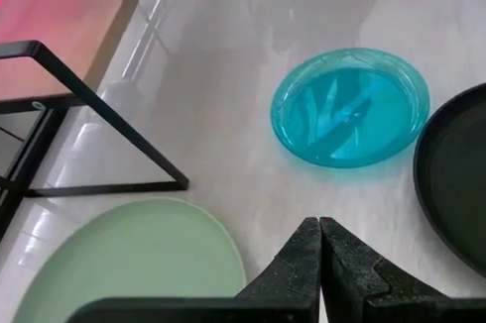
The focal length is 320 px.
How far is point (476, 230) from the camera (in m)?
0.241
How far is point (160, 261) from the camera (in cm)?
28.9
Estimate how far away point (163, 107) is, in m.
0.392
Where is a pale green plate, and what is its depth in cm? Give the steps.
Location: (154, 249)
Opposite edges: (21, 304), (227, 233)
Apparent span = √((227 − 21)² + (304 − 233)²) = 218 px
True span ≈ 18.6 cm
Distance from the camera = focal length × true span ÷ apparent span = 320 × 18.6 ÷ 218 = 27.3 cm
